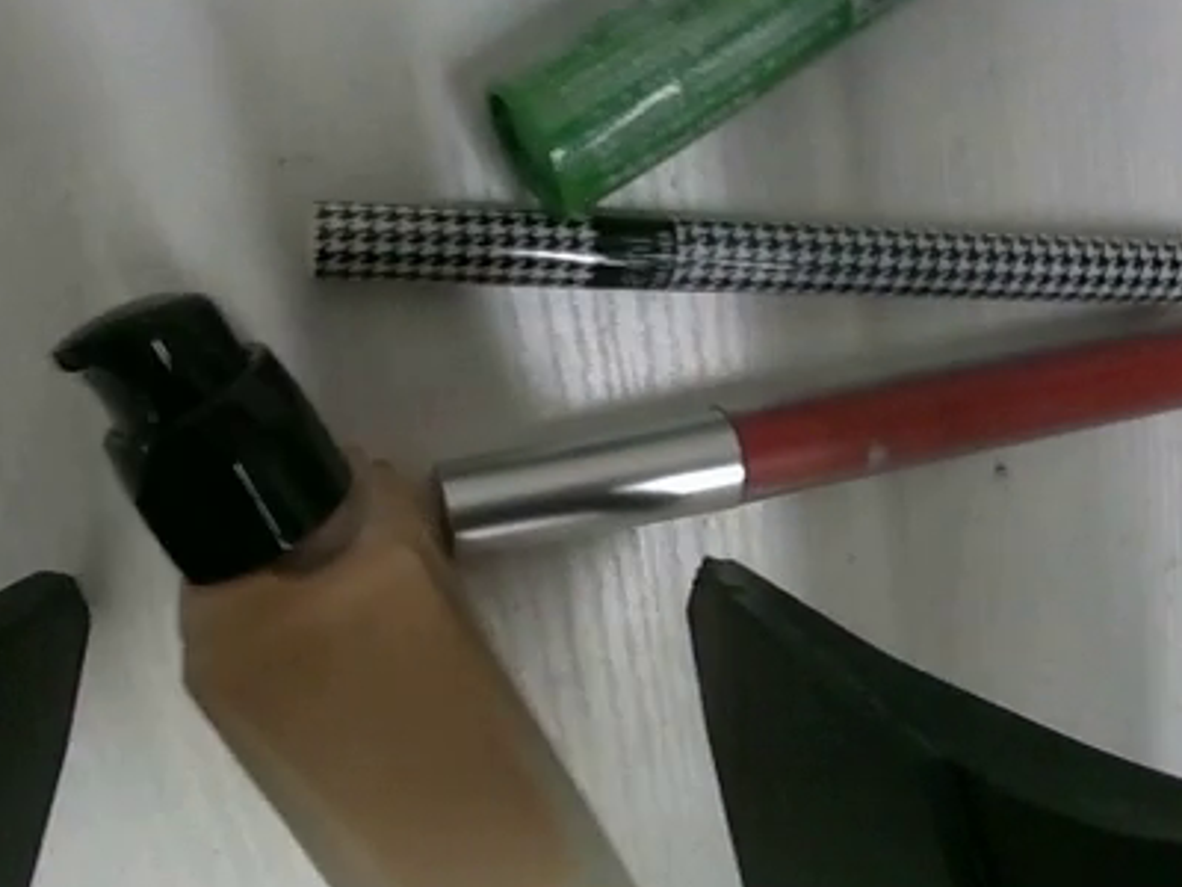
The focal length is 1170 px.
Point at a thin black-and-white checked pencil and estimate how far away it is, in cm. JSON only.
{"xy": [775, 252], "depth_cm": 15.3}
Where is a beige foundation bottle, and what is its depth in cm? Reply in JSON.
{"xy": [403, 776], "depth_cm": 13.4}
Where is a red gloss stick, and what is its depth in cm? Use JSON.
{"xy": [1012, 382], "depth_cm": 16.1}
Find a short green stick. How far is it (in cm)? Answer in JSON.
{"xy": [760, 4], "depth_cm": 13.2}
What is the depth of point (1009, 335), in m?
0.165
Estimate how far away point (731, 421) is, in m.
0.156
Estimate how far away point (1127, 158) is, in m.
0.162
